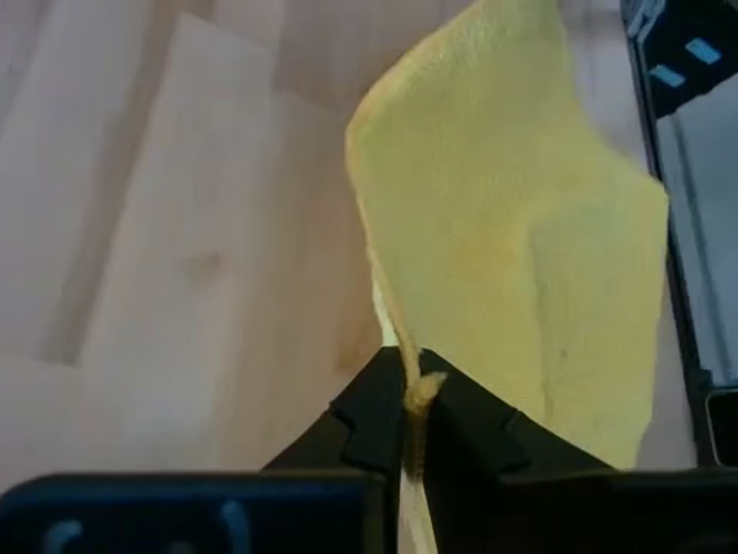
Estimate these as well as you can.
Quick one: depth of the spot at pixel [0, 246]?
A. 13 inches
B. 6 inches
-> B
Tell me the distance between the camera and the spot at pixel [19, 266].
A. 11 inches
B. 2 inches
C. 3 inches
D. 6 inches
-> D
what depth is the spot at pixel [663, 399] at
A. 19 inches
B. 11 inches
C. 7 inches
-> B
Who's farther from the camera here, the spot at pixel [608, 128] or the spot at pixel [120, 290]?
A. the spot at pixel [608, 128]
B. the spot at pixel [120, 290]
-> A
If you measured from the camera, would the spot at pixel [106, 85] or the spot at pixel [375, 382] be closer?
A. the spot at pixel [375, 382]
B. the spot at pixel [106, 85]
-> A
